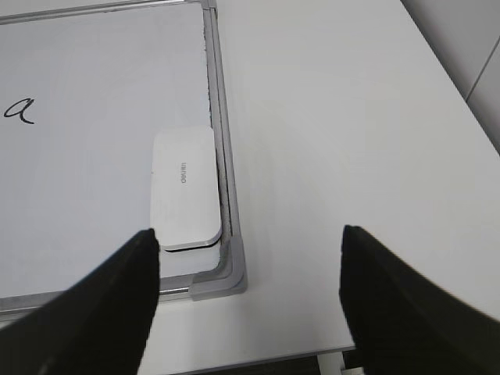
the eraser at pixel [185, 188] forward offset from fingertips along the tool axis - 23 cm
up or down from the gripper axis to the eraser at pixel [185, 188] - down
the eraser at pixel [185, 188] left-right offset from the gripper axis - 6 cm left
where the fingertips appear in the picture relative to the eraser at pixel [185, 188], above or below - below
